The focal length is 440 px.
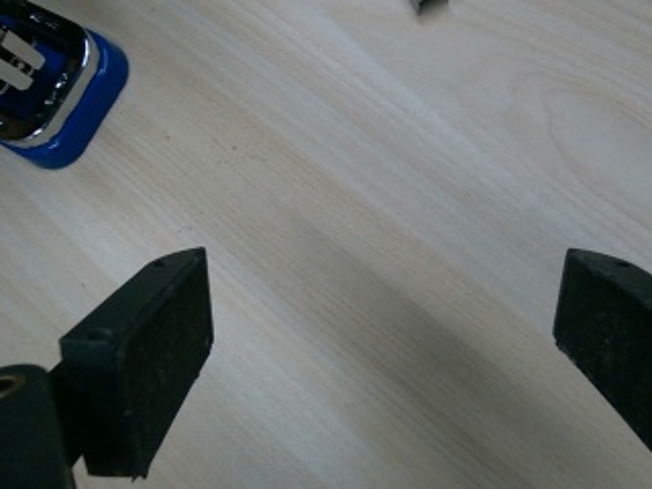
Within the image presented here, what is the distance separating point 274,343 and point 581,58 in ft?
0.480

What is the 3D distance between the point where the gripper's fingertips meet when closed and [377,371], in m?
0.048

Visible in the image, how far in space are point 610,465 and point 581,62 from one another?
132 mm

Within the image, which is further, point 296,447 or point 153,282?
point 296,447

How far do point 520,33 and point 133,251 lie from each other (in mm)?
163

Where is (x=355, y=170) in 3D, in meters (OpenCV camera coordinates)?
(0.011, -0.027, 0.158)

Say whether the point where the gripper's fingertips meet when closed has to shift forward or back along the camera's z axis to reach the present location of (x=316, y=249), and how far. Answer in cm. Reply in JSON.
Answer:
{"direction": "forward", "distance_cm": 4.4}

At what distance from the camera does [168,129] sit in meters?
0.175

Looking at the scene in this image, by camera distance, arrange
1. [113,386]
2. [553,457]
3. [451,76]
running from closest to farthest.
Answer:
[113,386] → [553,457] → [451,76]

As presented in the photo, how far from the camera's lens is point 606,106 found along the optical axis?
0.480 ft

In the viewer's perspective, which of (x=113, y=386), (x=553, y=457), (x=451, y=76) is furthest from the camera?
(x=451, y=76)

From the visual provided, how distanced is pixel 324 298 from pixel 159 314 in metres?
0.083

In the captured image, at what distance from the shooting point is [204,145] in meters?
0.171

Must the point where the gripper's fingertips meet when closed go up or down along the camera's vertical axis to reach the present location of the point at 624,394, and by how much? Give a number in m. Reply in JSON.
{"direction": "down", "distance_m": 0.021}

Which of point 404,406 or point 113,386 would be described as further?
point 404,406

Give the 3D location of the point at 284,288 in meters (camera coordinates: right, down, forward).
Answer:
(-0.014, 0.015, 0.155)

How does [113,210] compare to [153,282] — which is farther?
[113,210]

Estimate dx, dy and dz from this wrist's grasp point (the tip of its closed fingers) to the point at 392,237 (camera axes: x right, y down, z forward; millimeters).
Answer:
(9, -9, 40)

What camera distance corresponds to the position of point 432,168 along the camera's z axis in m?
0.153

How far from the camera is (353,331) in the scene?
0.148 m

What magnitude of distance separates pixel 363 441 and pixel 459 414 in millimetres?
32

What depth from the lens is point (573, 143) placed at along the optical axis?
0.480ft

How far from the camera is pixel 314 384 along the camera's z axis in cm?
14.7

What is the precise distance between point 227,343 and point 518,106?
131 millimetres

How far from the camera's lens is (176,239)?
166 millimetres

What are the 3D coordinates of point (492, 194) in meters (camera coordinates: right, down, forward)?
(0.057, -0.017, 0.148)

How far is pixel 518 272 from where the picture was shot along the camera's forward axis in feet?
0.467
